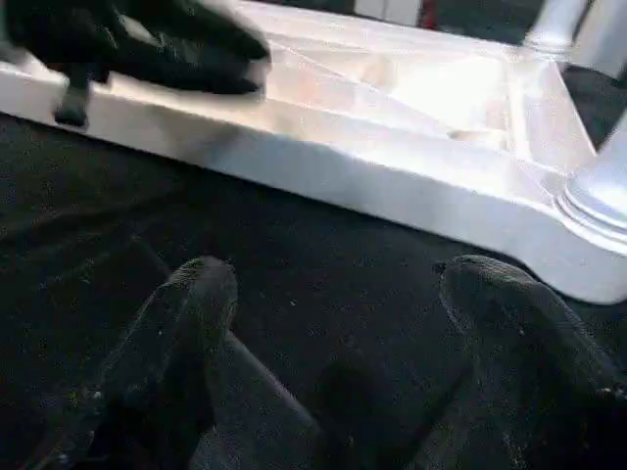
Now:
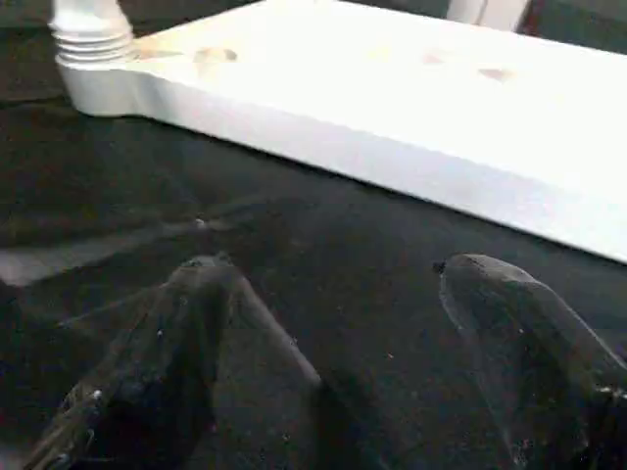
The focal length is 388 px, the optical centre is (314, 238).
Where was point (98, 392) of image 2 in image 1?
on the gripper
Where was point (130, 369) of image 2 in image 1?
on the gripper
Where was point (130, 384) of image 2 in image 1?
on the gripper
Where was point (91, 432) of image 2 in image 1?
on the gripper
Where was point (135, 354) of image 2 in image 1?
on the gripper
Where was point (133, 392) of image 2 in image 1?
on the gripper
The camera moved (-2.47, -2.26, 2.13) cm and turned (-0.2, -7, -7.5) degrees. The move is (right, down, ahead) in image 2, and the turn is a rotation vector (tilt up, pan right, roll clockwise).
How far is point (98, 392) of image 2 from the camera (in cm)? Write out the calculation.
Match in image 1: it moves with the camera, so can't triangulate
Depth ≈ 5.8 cm
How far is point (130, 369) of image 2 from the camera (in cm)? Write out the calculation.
Match in image 1: it moves with the camera, so can't triangulate
Depth ≈ 6.2 cm
